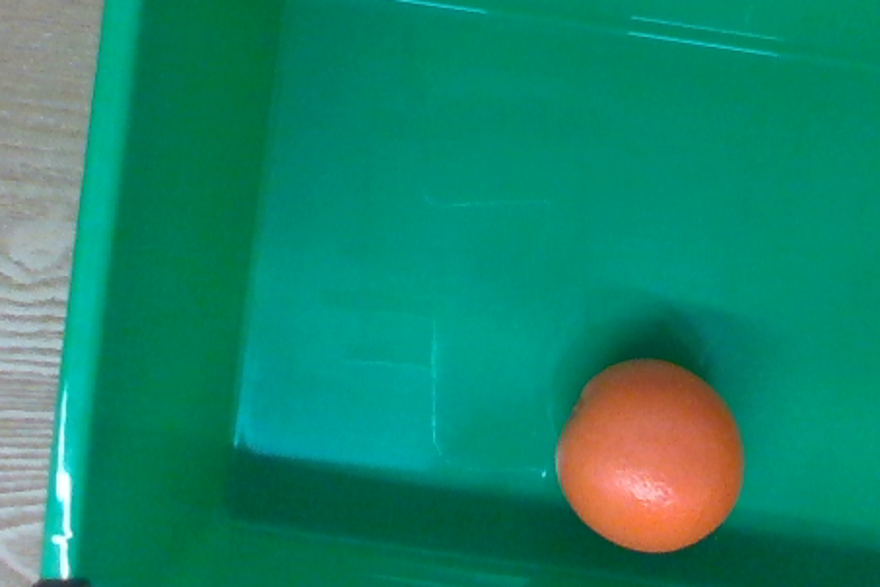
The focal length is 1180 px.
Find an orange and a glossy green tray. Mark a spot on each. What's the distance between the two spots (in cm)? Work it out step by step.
Orange: pixel (647, 453), depth ≈ 43.1 cm
Glossy green tray: pixel (445, 148), depth ≈ 48.3 cm
Difference in the image plane ≈ 13.5 cm
Depth difference = 48.3 − 43.1 = 5.2 cm
Total distance = √(difference in the image plane² + depth difference²) = √(13.5² + 5.2²) = 14.5 cm
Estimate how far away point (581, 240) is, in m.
0.49
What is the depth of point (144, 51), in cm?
35.4
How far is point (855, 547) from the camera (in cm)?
50.7
